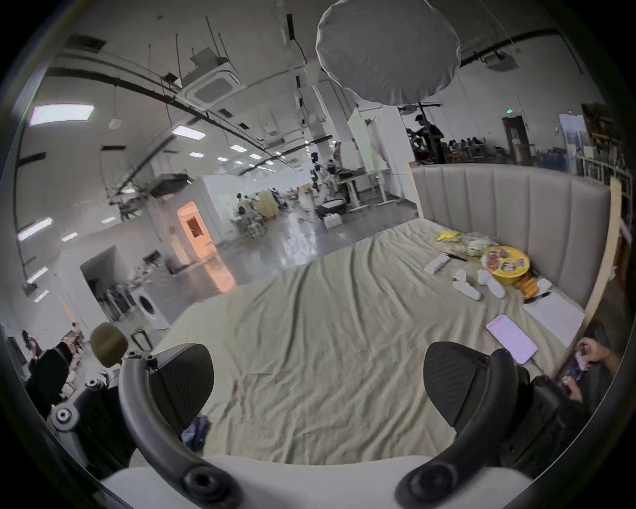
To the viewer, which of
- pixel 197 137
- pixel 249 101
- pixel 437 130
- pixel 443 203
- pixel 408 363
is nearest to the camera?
pixel 408 363

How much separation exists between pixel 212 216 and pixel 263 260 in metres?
4.403

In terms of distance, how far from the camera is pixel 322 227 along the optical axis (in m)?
3.910

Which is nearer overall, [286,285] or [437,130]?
[286,285]

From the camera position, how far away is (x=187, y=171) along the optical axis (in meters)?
5.807

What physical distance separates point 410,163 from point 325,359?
118.4 cm

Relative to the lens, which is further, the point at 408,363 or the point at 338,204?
the point at 338,204

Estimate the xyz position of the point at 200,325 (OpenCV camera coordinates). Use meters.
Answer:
(-0.702, 0.424, 0.930)

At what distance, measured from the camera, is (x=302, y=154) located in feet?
21.655

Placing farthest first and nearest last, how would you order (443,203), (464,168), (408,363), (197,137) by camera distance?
(197,137)
(443,203)
(464,168)
(408,363)

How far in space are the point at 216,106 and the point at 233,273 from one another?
5850 mm

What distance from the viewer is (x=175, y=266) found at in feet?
19.794

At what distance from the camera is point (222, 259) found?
4950 millimetres

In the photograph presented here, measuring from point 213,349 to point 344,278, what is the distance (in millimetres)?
696

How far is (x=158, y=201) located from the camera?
5540 millimetres

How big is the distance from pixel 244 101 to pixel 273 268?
6321mm

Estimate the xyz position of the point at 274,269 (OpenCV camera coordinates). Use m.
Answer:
(-0.665, 0.222, 2.824)

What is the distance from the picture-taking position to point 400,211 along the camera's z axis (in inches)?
115.22

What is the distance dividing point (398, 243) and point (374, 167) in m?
3.166

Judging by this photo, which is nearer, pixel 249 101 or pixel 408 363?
pixel 408 363

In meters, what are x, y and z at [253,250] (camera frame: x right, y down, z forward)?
(-1.576, -0.108, 4.439)

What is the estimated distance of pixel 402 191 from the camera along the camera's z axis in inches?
129.44

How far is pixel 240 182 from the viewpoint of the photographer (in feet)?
22.403
